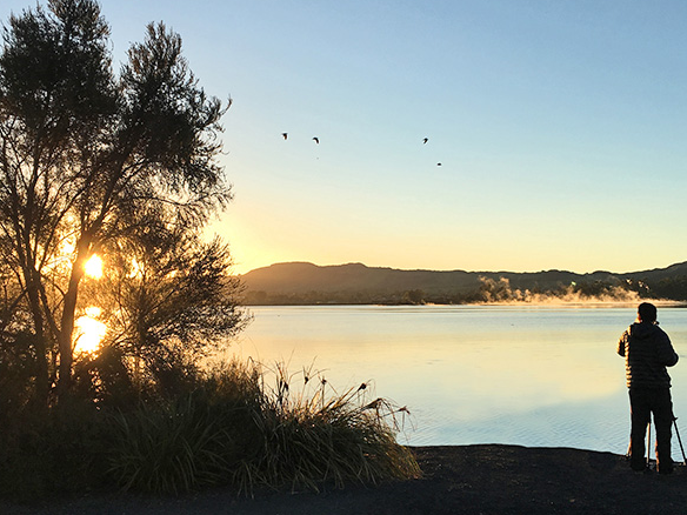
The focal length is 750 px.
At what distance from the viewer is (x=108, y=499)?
25.5 ft

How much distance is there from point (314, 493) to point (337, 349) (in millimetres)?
18855

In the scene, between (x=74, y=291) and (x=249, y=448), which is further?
(x=74, y=291)

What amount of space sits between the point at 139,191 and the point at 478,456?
20.2 feet

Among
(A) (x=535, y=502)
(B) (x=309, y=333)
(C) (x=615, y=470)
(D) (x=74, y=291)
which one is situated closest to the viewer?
(A) (x=535, y=502)

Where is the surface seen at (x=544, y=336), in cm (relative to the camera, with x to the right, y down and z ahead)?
(952, 377, 3531)

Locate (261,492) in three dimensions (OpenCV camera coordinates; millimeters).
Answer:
(-858, 2472, 7965)

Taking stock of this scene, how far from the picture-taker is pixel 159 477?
7.97 metres

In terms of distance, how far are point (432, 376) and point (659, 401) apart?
10892 millimetres

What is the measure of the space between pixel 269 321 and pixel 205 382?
41.4 meters

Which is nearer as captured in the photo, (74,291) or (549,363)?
(74,291)

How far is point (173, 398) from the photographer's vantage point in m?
9.18

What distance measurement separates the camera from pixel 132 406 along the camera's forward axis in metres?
9.70

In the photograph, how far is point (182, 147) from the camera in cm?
1108

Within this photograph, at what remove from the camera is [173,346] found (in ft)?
36.5

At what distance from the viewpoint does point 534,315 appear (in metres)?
62.1

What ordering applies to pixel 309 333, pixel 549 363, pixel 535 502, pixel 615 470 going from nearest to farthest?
pixel 535 502 < pixel 615 470 < pixel 549 363 < pixel 309 333

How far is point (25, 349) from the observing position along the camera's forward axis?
9.08 metres

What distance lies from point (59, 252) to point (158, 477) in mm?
4425

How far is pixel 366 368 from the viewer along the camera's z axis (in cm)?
2104

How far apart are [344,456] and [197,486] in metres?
1.69

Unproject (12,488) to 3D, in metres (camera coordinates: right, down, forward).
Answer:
(-3.31, 2.31, 7.68)
